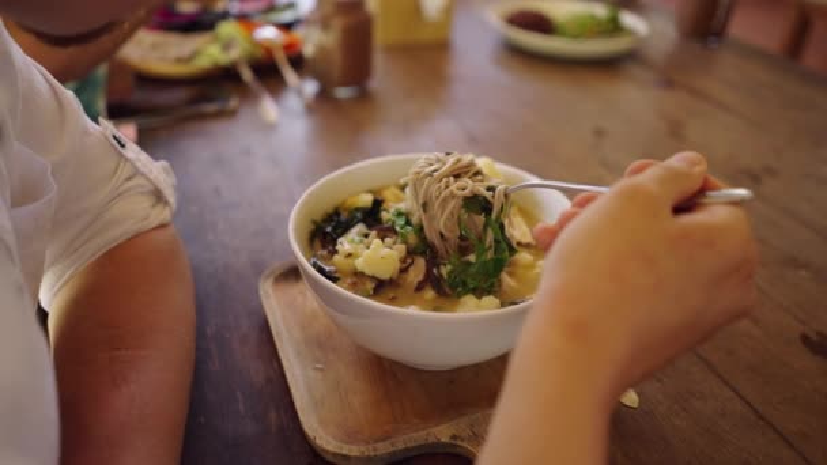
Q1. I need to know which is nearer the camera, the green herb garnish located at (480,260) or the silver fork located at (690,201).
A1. Of the silver fork located at (690,201) and the green herb garnish located at (480,260), the one nearer the lens is the silver fork.

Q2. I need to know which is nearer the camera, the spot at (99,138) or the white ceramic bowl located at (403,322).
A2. Of the white ceramic bowl located at (403,322) and the spot at (99,138), the one nearer the lens is the white ceramic bowl located at (403,322).

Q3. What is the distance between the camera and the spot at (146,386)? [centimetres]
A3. The spot at (146,386) has a depth from the camera of 53.0 cm.

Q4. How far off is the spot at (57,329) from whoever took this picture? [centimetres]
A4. The range from the camera to the spot at (57,329) is 56.1 cm.

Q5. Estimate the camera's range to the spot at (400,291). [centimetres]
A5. In camera coordinates, the spot at (400,291) has a depth of 59.5 cm.

